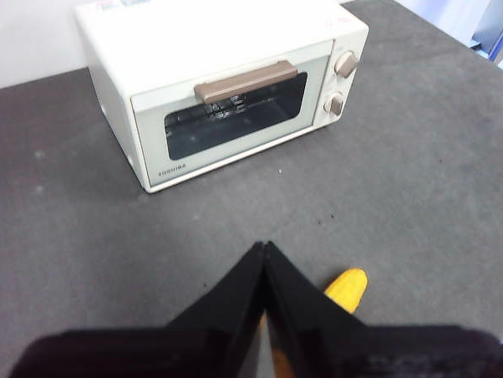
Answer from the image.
how far left-right is the beige handle relative to the hand
(Unit: cm) -> left: 5.3
Tell me whether the jaws would still fall short of the beige handle once pushed 80 cm along their axis. -> No.
As viewed from the wrist camera, by how much is the beige handle above or below the gripper's line in cm? -> up: 1.2
